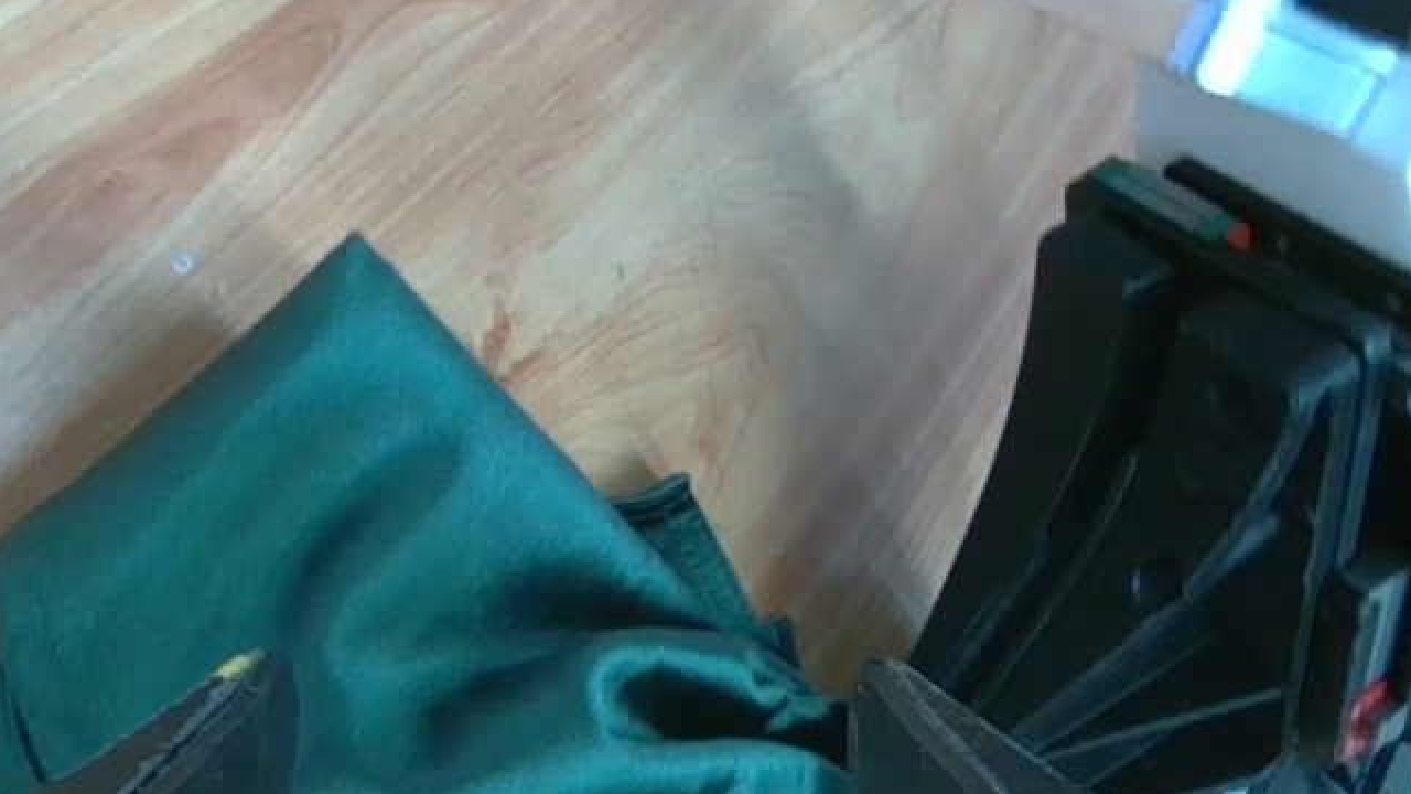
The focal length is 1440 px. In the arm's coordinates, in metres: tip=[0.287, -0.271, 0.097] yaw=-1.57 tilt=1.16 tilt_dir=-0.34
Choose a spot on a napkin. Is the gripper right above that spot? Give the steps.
Napkin: at (442, 640)
Spot straight below the gripper: (219, 716)
Gap right in the picture ≈ 0.029 m
Gap up in the picture ≈ 0.012 m
Picture right, in the arm's axes = (cos(yaw), sin(yaw)) = (cos(-1.57), sin(-1.57)) = (0.001, -1.000)
Picture up, in the arm's axes = (-sin(yaw), cos(yaw)) = (1.000, 0.001)
Move = gap right * picture right + gap up * picture up = 0.029 * (0.001, -1.000) + 0.012 * (1.000, 0.001) = (0.012, -0.029) m
Target = tip + move = (0.287, -0.271) + (0.012, -0.029) = (0.299, -0.300) m
Distance to move = sqrt(0.012^2 + (-0.029)^2) = 0.031 m
Lined up (within 0.02 m)? 0.031 >= 0.02, so no
